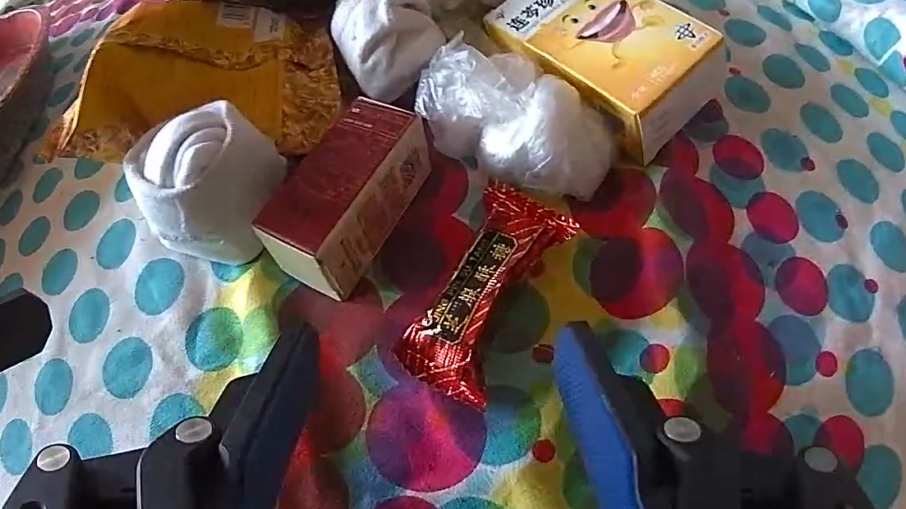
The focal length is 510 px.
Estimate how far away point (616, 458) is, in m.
0.073
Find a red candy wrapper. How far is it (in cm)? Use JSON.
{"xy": [436, 346], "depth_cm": 13.5}
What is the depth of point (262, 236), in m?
0.150
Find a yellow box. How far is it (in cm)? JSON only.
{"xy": [641, 61], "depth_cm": 15.8}
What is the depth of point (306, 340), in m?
0.107
